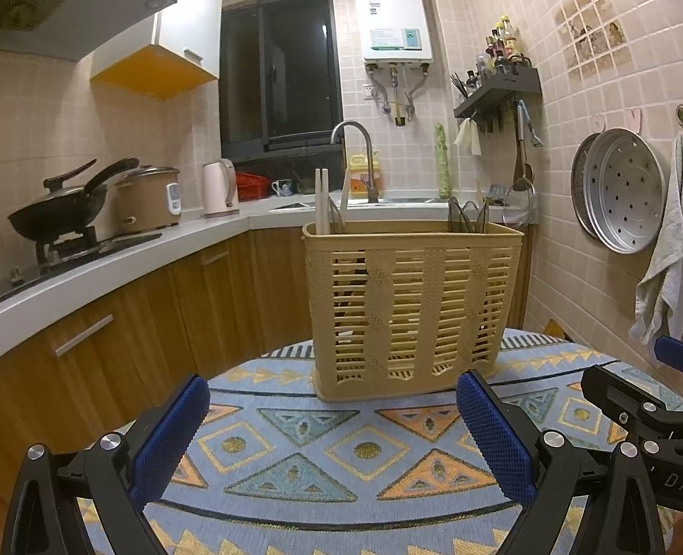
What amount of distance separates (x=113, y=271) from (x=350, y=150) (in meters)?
1.299

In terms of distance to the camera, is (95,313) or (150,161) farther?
(150,161)

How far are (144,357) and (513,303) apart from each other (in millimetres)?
1189

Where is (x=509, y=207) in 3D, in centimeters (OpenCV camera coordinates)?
(58.6, -24.9, 95.0)

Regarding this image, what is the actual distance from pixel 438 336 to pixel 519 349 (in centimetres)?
15.4

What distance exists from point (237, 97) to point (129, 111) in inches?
27.15

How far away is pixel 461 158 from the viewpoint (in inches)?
51.67

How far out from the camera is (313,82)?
1.455 m

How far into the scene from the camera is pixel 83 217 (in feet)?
1.833

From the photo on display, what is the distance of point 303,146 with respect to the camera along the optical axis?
5.113 feet

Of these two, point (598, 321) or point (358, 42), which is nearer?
point (598, 321)

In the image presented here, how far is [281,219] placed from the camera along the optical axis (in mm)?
1041

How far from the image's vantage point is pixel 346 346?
9.68 inches

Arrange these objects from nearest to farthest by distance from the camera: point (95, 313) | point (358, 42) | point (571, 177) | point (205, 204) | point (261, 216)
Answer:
point (95, 313) < point (571, 177) < point (261, 216) < point (205, 204) < point (358, 42)

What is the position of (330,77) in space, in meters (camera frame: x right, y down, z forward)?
(-0.053, -1.087, 1.425)

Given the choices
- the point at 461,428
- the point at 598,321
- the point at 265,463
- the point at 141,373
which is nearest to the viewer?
the point at 265,463

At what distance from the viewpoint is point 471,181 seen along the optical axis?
1.332 m

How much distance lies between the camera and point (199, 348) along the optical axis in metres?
0.742

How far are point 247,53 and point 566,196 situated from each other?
1.800 meters

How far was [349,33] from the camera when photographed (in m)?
1.293

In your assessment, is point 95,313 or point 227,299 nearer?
point 95,313

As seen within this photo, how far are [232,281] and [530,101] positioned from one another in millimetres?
1205

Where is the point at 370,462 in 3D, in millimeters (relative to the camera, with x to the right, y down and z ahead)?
(21, 132, 193)
